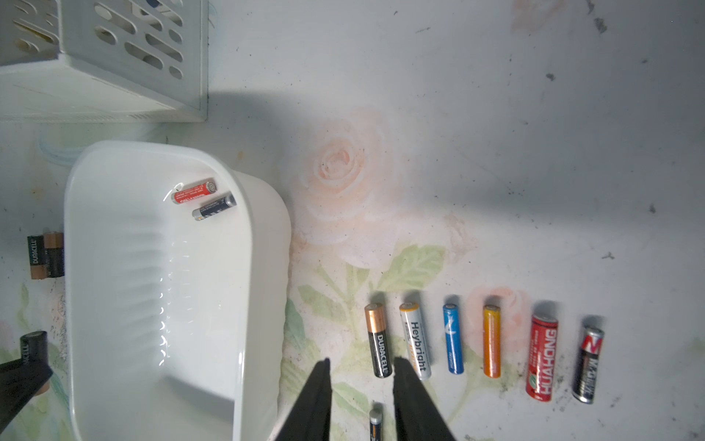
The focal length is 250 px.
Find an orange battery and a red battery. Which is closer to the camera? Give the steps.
Orange battery: pixel (490, 313), depth ≈ 16.1 cm
Red battery: pixel (204, 189), depth ≈ 21.4 cm
Depths: 16.1 < 21.4
Closer to the camera: orange battery
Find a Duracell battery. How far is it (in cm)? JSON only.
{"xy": [375, 320], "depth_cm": 17.8}
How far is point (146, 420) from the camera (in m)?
0.224
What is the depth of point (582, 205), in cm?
15.0
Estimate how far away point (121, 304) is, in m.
0.216
